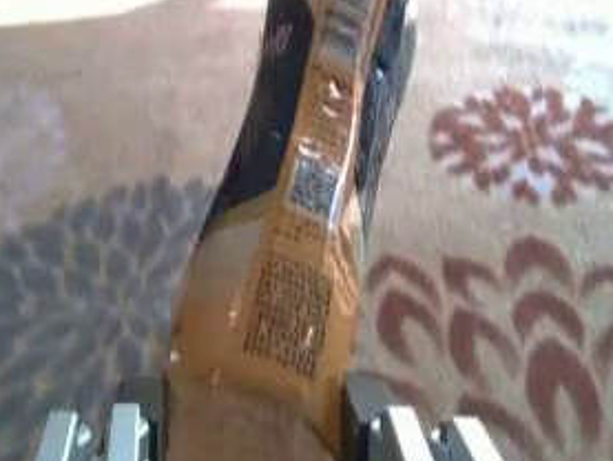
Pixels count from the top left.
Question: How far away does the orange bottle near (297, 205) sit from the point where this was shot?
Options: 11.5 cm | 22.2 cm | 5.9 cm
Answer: 22.2 cm

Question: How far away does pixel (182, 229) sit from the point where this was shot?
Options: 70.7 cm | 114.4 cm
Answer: 70.7 cm

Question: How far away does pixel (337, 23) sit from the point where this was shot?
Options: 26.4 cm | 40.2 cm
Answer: 26.4 cm

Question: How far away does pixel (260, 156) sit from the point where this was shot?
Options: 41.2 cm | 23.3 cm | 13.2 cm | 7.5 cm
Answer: 23.3 cm

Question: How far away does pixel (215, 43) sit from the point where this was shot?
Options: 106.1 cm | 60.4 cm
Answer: 106.1 cm

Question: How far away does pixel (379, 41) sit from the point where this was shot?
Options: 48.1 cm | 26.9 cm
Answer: 26.9 cm

